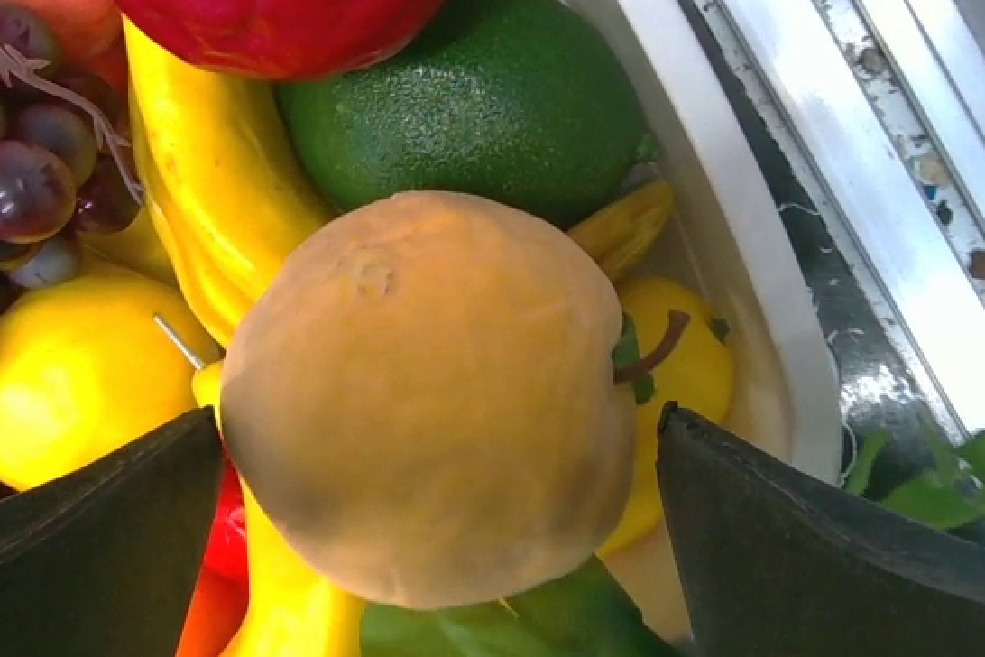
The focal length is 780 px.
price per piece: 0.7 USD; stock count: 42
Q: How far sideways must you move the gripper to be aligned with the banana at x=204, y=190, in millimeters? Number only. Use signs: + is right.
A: -52
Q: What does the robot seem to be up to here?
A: It seems to be picking up a piece of fruit from a container full of produce.
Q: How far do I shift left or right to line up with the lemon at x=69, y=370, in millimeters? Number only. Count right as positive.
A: -91
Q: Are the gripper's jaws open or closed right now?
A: The jaws are open, with a gap between them.
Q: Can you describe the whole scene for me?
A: Two dark gripper jaws reach in from the bottom corners toward a round, tan-orange fruit with a brown stem. Around it in a pale container are other fruits and vegetables in yellow, green and red, with dark grapes at the upper left. Shiny metal rails and some green leaves are visible outside the container on the right.
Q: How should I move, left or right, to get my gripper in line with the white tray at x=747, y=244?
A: right
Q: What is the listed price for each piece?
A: 0.7 USD
